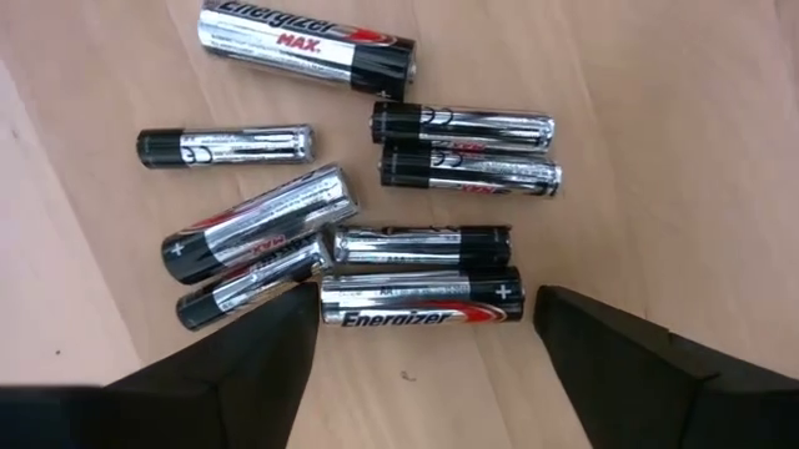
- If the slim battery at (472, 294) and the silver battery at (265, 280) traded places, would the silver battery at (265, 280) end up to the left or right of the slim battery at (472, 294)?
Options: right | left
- right
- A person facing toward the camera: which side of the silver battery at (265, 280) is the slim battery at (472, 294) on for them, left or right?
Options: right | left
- left
